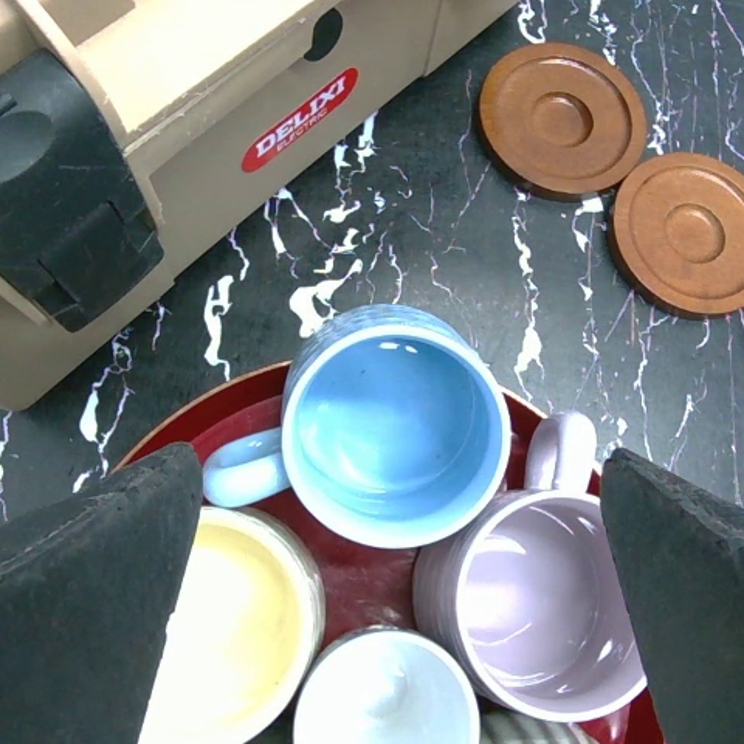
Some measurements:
Coming at the light blue mug at column 386, row 445 from the same side as the mauve mug at column 520, row 605: is that the left or right in the camera image?
Answer:
Right
If the image gets a direction arrow showing which way the mauve mug at column 520, row 605 must move to reach the gripper, does it point right or left?
Answer:
Left
If the image were mirrored left to right before planning, on which side, right or left, would the wooden coaster at column 693, row 233 appear?
Answer:
Left
In an unaltered print of this photo, which half, left or right, should you tell a friend to check for the wooden coaster at column 693, row 233?
Answer:
Right
